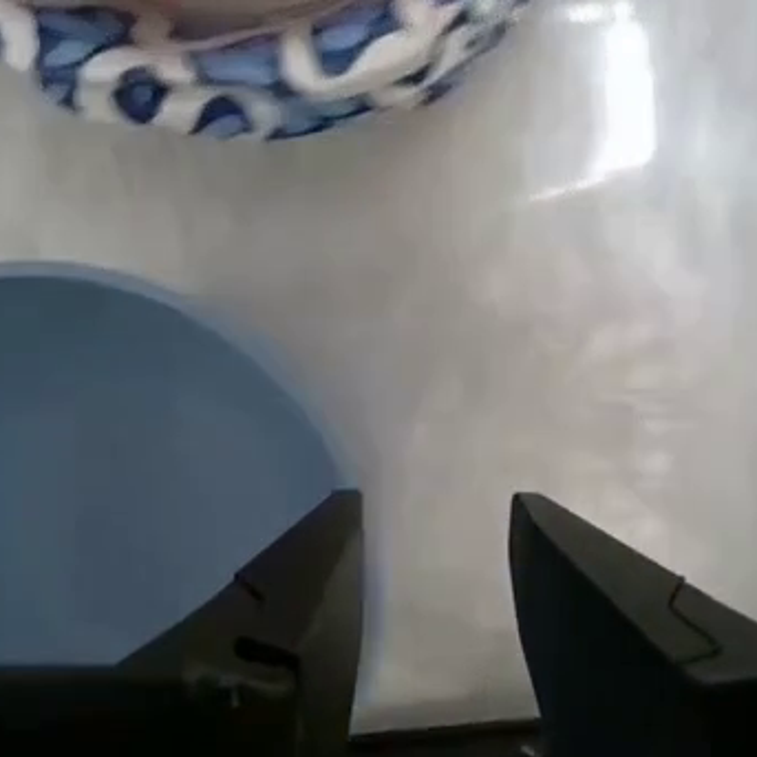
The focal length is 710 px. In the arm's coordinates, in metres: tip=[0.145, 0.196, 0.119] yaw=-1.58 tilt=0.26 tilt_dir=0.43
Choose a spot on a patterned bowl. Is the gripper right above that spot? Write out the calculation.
Patterned bowl: at (281, 80)
Spot straight below the gripper: (437, 412)
Gap right in the picture ≈ -0.033 m
Gap up in the picture ≈ 0.080 m
Picture right, in the arm's axes = (cos(yaw), sin(yaw)) = (cos(-1.58), sin(-1.58)) = (-0.009, -1.000)
Picture up, in the arm's axes = (-sin(yaw), cos(yaw)) = (1.000, -0.009)
Move = gap right × picture right + gap up × picture up = -0.033 × (-0.009, -1.000) + 0.080 × (1.000, -0.009) = (0.080, 0.032) m
Goal = tip + move = (0.145, 0.196) + (0.080, 0.032) = (0.225, 0.228) m
Distance to move = √(0.080² + 0.032²) = 0.086 m
Lined up (within 0.02 m)? 0.086 ≥ 0.02, so no
